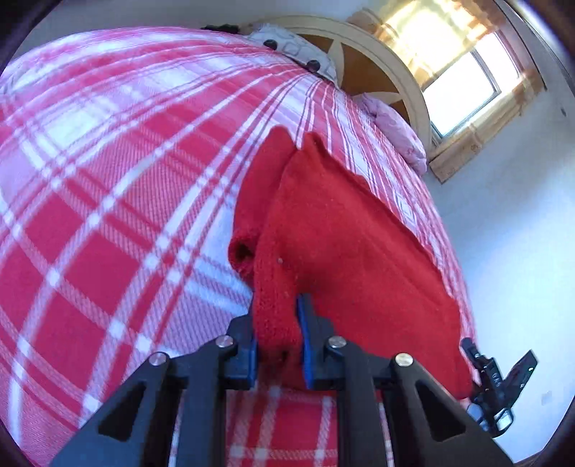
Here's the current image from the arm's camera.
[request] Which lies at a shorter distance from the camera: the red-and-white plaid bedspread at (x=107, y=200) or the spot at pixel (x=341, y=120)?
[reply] red-and-white plaid bedspread at (x=107, y=200)
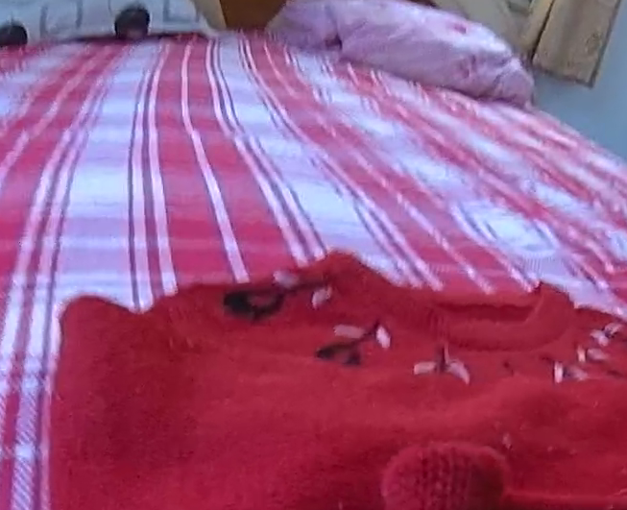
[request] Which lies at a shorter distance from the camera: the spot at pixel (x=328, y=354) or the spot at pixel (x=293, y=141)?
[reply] spot at pixel (x=328, y=354)
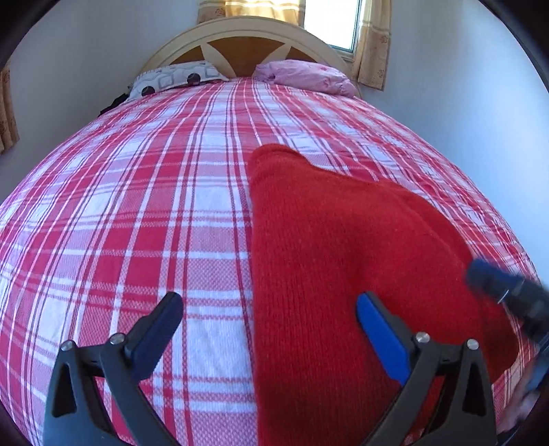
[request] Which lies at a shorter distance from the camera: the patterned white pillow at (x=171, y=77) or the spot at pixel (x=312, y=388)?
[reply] spot at pixel (x=312, y=388)
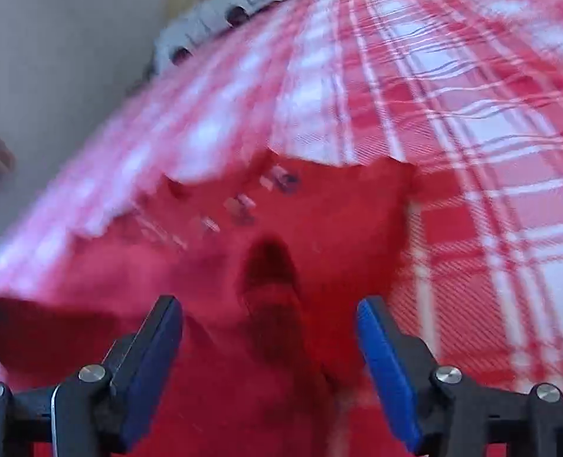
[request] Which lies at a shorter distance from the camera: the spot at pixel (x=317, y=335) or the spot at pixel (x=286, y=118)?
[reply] spot at pixel (x=317, y=335)
